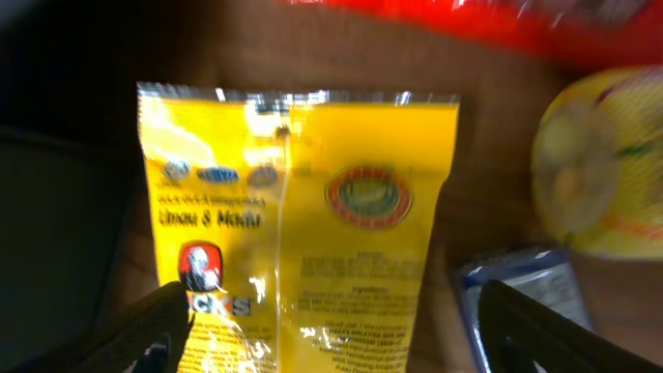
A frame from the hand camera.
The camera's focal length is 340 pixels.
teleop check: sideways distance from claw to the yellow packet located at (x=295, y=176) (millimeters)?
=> Left 11 mm.
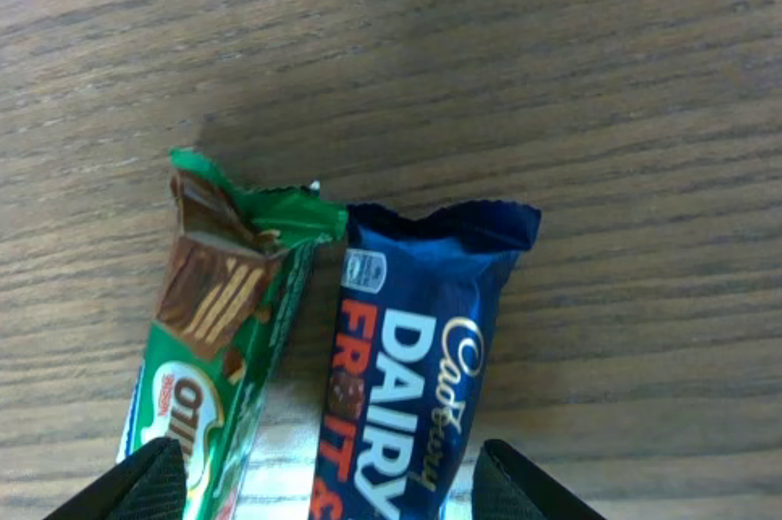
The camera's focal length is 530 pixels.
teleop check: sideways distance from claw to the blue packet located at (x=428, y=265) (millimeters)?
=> Right 20 mm.
